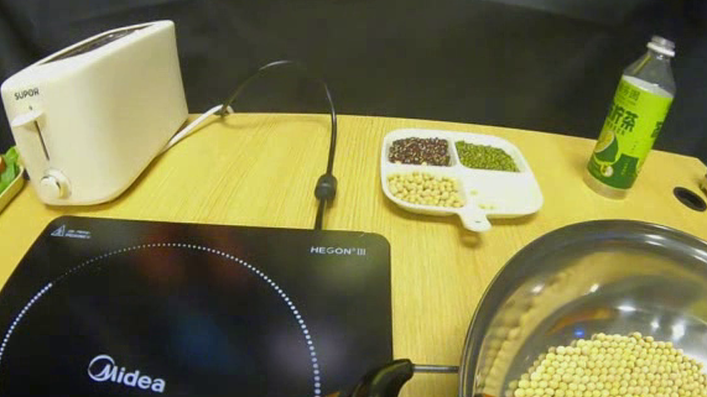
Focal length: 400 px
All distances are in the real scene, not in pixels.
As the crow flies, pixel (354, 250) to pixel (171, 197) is 0.21 metres.
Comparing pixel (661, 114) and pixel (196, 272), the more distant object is pixel (661, 114).
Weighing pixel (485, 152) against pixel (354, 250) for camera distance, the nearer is pixel (354, 250).
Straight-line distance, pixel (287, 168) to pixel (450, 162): 0.16 metres.
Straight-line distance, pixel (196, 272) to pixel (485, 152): 0.31 metres.
